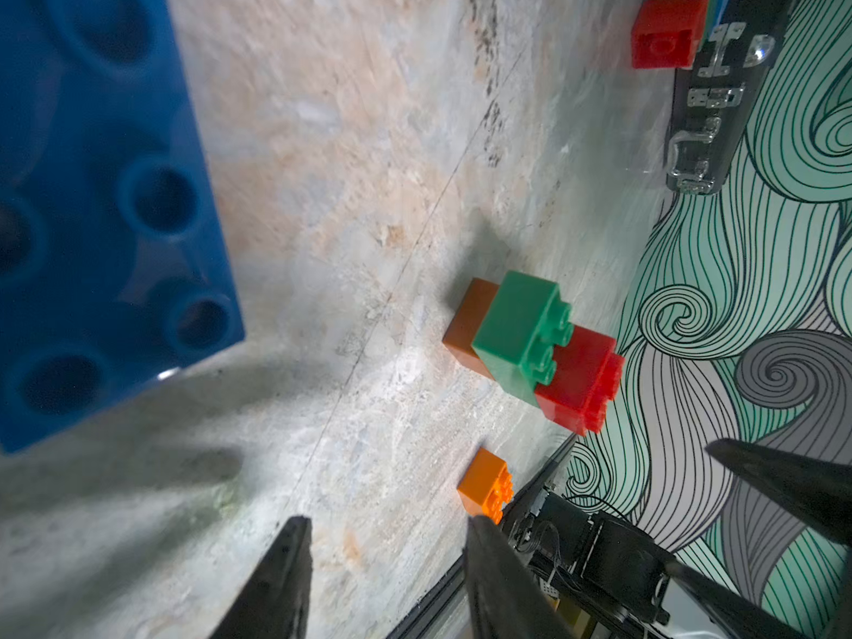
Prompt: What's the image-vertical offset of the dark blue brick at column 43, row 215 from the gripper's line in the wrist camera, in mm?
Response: In the eye-in-hand camera, the up/down gap between the gripper's aim and the dark blue brick at column 43, row 215 is 80 millimetres up.

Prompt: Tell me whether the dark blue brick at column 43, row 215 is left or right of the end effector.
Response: The dark blue brick at column 43, row 215 is positioned to the gripper's left.

